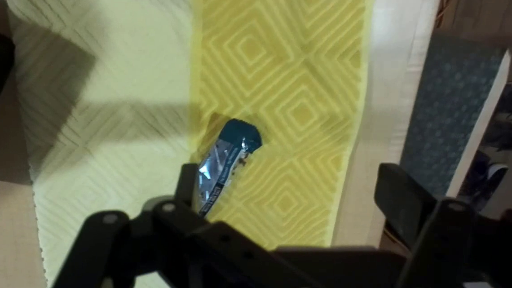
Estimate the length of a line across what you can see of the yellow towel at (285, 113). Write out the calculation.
Physical size ≈ 16.7 cm
Endpoints: (193, 111), (360, 116)
Size in pixels = √((360 - 193)² + (116 - 111)²) = 167 px
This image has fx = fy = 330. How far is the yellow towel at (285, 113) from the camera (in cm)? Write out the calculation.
Distance = focal length · physical size / size in pixels = 330 · 16.7 / 167 = 33.0 cm
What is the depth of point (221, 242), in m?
0.090
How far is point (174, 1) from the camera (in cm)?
28.8
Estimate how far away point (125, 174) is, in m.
0.342
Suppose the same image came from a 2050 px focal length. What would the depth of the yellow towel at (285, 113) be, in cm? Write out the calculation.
Distance = focal length · physical size / size in pixels = 2050 · 16.7 / 167 = 205.0 cm
